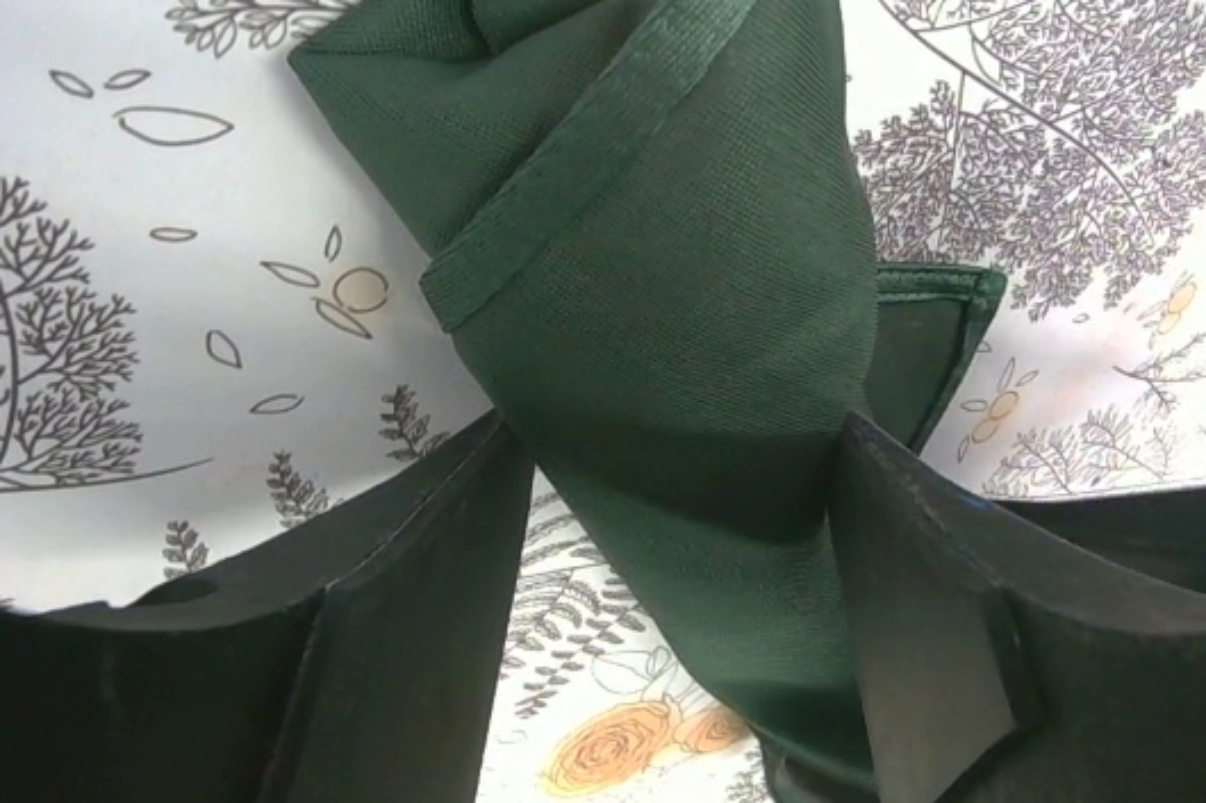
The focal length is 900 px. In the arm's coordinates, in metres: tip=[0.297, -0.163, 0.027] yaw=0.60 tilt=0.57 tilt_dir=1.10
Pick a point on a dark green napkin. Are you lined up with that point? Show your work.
Dark green napkin: at (590, 96)
Spot straight below the gripper: (672, 427)
Gap right in the image: about -0.016 m
Gap up in the image: about 0.064 m
Image right, in the arm's axes = (cos(yaw), sin(yaw)) = (cos(0.60), sin(0.60)) = (0.825, 0.565)
Image up, in the arm's axes = (-sin(yaw), cos(yaw)) = (-0.565, 0.825)
Move = gap right * image right + gap up * image up = -0.016 * (0.825, 0.565) + 0.064 * (-0.565, 0.825) = (-0.049, 0.044) m
New position = tip + move = (0.297, -0.163) + (-0.049, 0.044) = (0.248, -0.119) m
Length of the move = sqrt((-0.049)^2 + 0.044^2) = 0.066 m
Lined up (within 0.02 m)? 0.066 >= 0.02, so no
